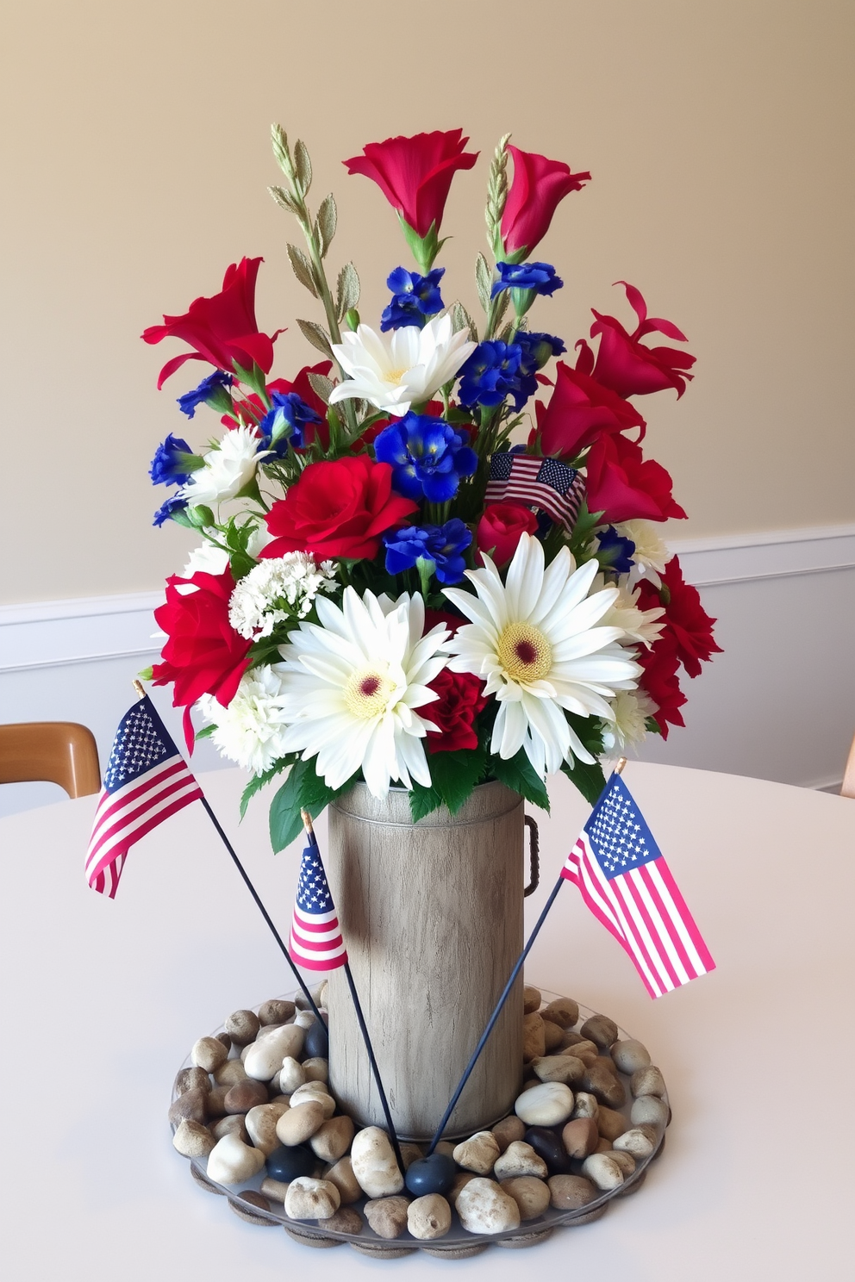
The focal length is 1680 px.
> Along whichever side is longest, how long is the black flag pole @ (502,1003) (millimeters)? Roughly is fine. Just the number.
232
> What's the grasp width for the white daisy @ (539,653) (millimeters)? Roughly is fine. Just the number.
112
> Estimate the distance from the camera to the rustic metal vase. (Unit: millimeters) Roughly is fine. Just the number.
883
> is the rustic metal vase thinner than 70 millimetres across
No
> will need to grip the flower arrangement, how wide is it
(Unit: millimeters) Roughly is fine. Just the number.
258
> Estimate the distance that separates the black flag pole @ (502,1003) and the white daisy @ (539,653). (Unit: millimeters) Roughly is fine. Just the number.
205
